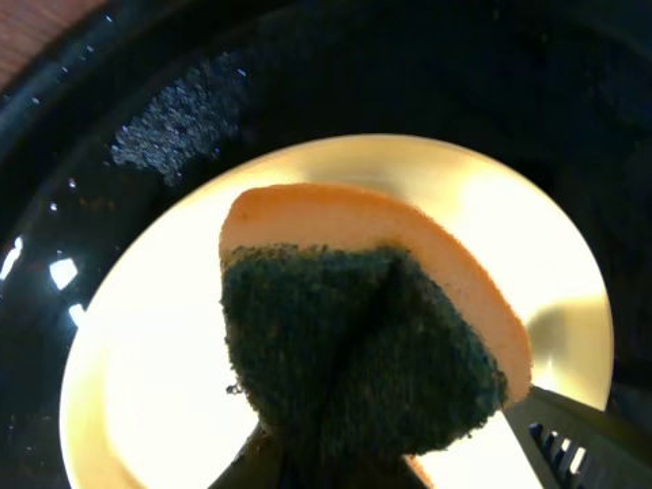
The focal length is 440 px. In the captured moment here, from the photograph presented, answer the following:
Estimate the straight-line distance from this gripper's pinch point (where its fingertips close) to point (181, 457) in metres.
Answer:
0.101

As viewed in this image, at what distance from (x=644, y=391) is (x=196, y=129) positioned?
0.630 ft

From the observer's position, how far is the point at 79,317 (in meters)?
0.143

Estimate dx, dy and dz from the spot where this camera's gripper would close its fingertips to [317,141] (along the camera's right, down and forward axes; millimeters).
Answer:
(-1, -66, 44)

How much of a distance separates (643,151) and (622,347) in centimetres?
8.0

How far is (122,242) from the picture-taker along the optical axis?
0.137 metres

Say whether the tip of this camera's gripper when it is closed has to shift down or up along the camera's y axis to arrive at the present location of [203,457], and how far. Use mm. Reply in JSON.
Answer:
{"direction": "down", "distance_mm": 48}

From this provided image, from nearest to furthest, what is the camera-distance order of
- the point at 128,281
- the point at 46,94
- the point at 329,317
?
1. the point at 329,317
2. the point at 46,94
3. the point at 128,281

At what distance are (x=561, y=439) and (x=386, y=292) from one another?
10.8cm

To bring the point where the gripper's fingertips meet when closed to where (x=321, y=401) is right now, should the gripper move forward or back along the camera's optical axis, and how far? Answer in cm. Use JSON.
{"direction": "back", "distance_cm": 2.4}

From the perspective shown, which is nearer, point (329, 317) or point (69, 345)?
point (329, 317)

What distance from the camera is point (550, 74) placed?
5.85 inches

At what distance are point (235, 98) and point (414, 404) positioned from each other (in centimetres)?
10.2

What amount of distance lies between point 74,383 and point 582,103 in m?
0.200

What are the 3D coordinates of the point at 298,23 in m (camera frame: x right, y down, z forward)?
(-0.008, -0.064, 0.128)

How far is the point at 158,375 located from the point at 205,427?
28 mm

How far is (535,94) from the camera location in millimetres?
150

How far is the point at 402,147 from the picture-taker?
0.462 feet

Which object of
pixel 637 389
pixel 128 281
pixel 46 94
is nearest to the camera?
pixel 46 94

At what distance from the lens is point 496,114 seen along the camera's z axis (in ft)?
0.493

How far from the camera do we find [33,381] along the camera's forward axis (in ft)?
0.480

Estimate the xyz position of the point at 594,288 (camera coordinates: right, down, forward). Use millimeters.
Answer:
(96, 16, 158)

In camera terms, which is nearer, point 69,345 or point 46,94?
point 46,94

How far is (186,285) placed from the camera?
144mm

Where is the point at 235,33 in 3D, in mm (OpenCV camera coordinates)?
(-26, -60, 124)

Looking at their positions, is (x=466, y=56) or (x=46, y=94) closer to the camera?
(x=46, y=94)

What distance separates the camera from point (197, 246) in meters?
0.138
